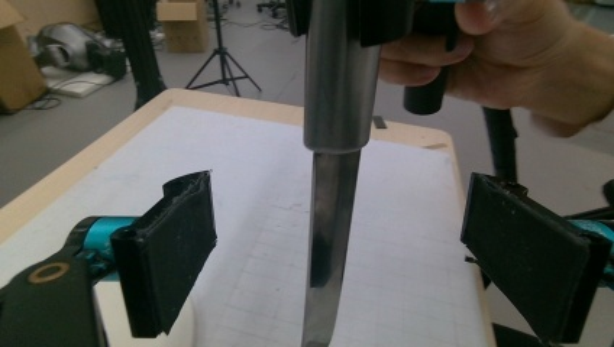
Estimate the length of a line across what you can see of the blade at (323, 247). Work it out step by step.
Physical span ≈ 1.2 cm
Edge pixels: (310, 246), (346, 250)
Span in the image = √((346 − 310)² + (250 − 246)²) = 36 px
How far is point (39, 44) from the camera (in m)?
1.960
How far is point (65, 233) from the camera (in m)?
0.353
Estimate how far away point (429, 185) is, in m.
0.458
